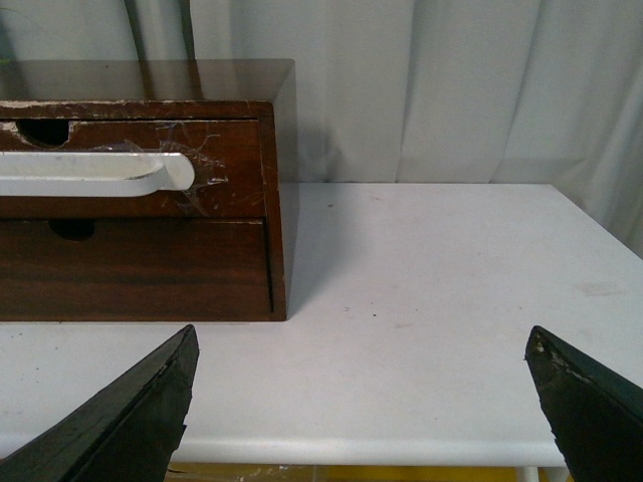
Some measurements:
How far sideways must you move the gripper to be aligned with the handle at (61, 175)?
Seen from the wrist camera, the handle is offset from the fingertips by 19cm left.
How far is the drawer at (90, 270) from the end of the gripper fingers?
Distance from the fingertips to the drawer at (90, 270): 33cm.
